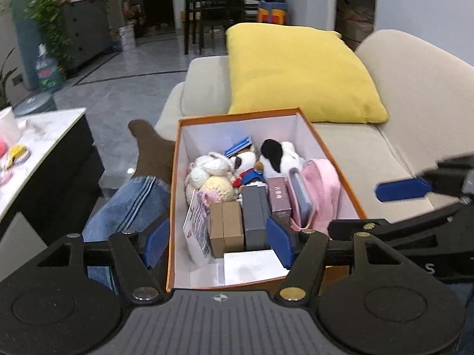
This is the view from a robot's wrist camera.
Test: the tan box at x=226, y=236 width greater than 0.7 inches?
yes
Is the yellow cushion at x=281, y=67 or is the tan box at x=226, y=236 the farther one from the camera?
My answer is the yellow cushion.
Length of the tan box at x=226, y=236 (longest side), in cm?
Approximately 6.8 centimeters.
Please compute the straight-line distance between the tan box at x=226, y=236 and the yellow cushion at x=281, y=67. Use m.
It's about 0.510 meters.
